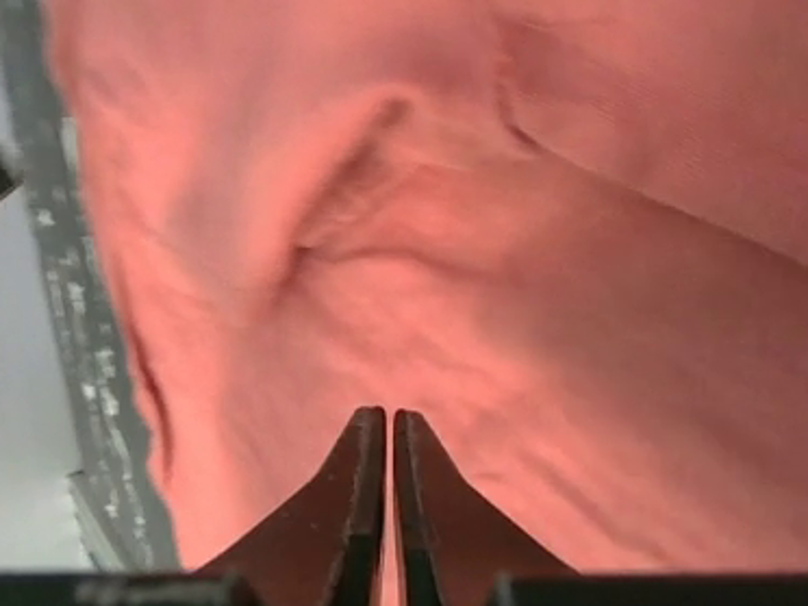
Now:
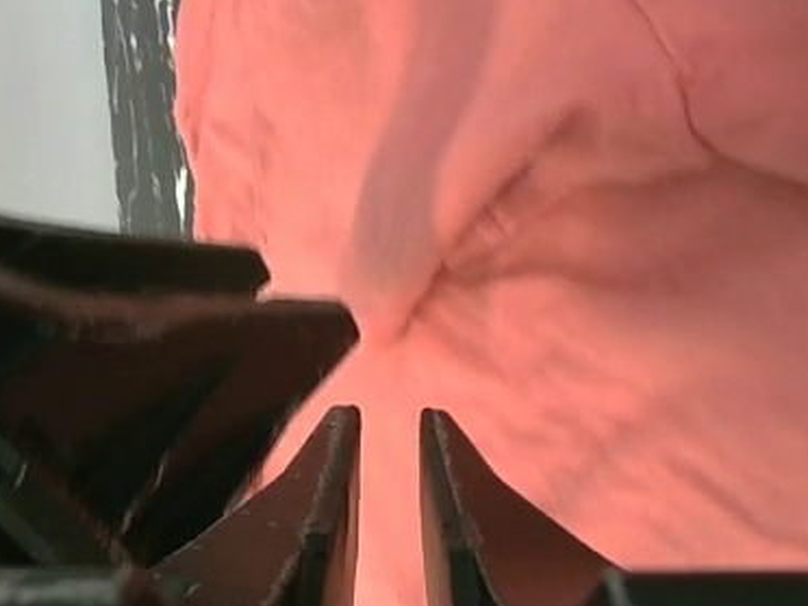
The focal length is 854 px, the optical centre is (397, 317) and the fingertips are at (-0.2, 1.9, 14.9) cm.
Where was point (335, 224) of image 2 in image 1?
[203, 192]
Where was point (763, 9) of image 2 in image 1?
out of view
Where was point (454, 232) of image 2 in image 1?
[305, 209]
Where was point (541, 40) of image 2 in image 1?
[369, 6]
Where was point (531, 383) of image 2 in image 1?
[398, 367]
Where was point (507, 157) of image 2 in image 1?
[347, 131]
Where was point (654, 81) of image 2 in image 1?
[474, 62]
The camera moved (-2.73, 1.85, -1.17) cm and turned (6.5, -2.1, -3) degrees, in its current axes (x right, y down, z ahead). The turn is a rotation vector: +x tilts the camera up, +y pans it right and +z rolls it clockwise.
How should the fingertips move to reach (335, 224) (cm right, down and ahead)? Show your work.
Match in image 1: (203, 192)
Lens distortion: small
With the camera's turn undone = (203, 192) rotated by (-6.5, 2.1, 3) degrees = (242, 281)
Parallax in x = 242 − 335 = -93 px
Pixels from centre = 242 − 397 = -155 px
Depth = (focal length × move right − pixels from centre × move ahead) / parallax = (854 × (-2.73) − (-155) × (-1.17)) / (-93) = (-2331.42 − 181.35) / (-93) = -2512.77 / (-93) = 27.0 cm
Right of the camera = (x − centre x) × depth / focal length = (335 − 397) × 27.0 / 854 = -2.0 cm
Down from the camera = (y − centre y) × depth / focal length = (224 − 317) × 27.0 / 854 = -2.9 cm
From the fingertips = (right, down, depth) − fingertips = (-2.0, -2.9, 27.0) − (-0.2, 1.9, 14.9) = (-1.8, -4.8, 12.1) cm
Between the fingers? no
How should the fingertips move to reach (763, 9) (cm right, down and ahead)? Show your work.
Match in image 1: out of view, so can't triangulate
Depth by eye ≈ 14.1 cm
Right of the camera = (x − centre x) × depth / focal length = (763 − 397) × 14.1 / 854 = 6.0 cm
Down from the camera = (y − centre y) × depth / focal length = (9 − 317) × 14.1 / 854 = -5.1 cm
From the fingertips = (right, down, depth) − fingertips = (6.0, -5.1, 14.1) − (-0.2, 1.9, 14.9) = (6.2, -7.0, -0.8) cm
Between the fingers? no
